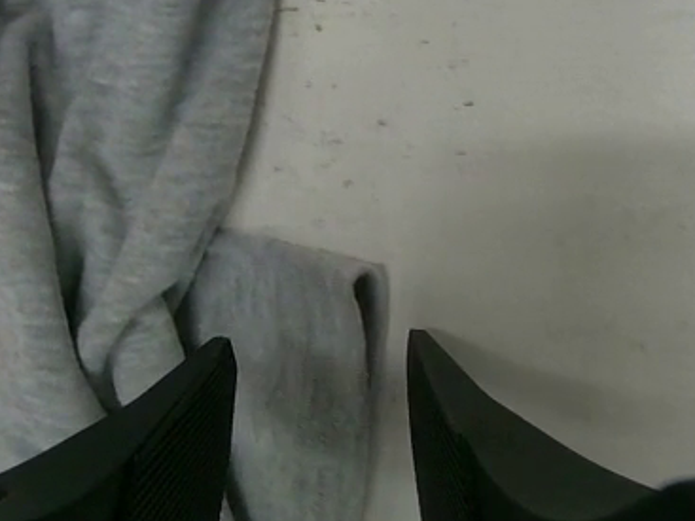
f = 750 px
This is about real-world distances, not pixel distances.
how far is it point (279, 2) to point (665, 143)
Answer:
3.3 inches.
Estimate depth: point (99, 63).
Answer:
7.1 inches.
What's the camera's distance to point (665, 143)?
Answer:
4.8 inches.
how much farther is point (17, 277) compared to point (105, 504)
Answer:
4.0 inches.
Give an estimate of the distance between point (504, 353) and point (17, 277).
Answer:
4.5 inches.
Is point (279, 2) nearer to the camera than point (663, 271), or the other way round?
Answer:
Point (663, 271).
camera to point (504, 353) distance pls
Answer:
5.6 inches.
